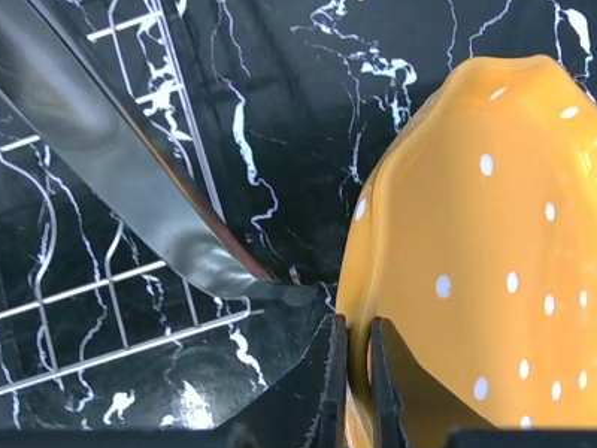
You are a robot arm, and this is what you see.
Depth estimate for the spot at pixel (66, 247), please. I'd estimate 35.7 cm.
Estimate depth: the spot at pixel (11, 85). The camera is 11.8 cm from the spot at pixel (11, 85).
Which of the spot at pixel (497, 159) or the spot at pixel (447, 60) is the shorter distance from the camera? Pretty sure it's the spot at pixel (497, 159).
Please compare the spot at pixel (438, 185) and the spot at pixel (251, 15) and say which is nearer to the camera. The spot at pixel (438, 185) is in front.
Estimate how far the spot at pixel (251, 15) lies from the spot at pixel (11, 85) in the physical scene. About 25.2 cm, straight-line.
What's the straight distance from the spot at pixel (64, 132) over to the spot at pixel (497, 159)? Approximately 11.5 cm.
Range to the spot at pixel (64, 132)? It's 13.1 cm away.
